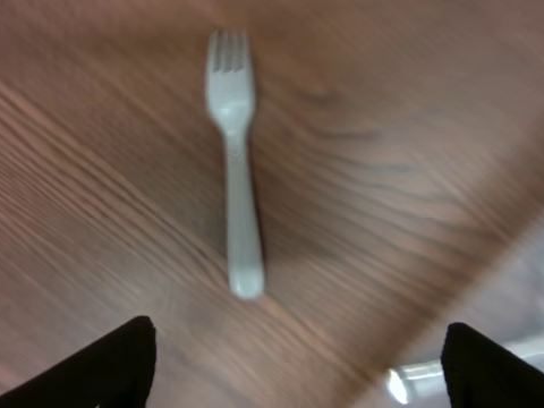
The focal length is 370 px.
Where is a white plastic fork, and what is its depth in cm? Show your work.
Pixel: (230, 88)
Opposite edges: (227, 32), (241, 297)
Span in the image = sqrt((241 - 227)^2 + (297 - 32)^2) = 265 px
True span: about 16.1 cm
Depth = focal length * true span / span in the image = 370 * 16.1 / 265 = 22.5 cm
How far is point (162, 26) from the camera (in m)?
0.211
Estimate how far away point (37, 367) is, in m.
0.254
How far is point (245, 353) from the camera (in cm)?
25.0
